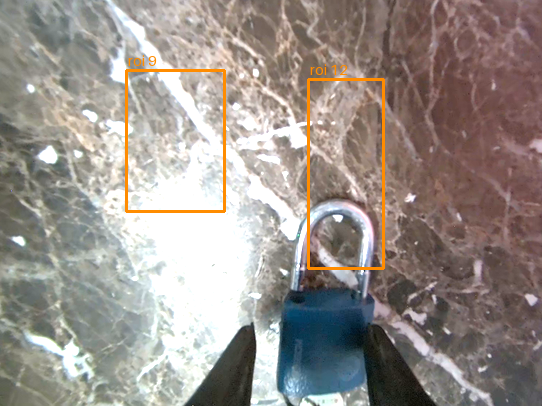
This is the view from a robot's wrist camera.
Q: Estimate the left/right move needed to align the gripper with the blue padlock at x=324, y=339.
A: That's 0.7cm right.
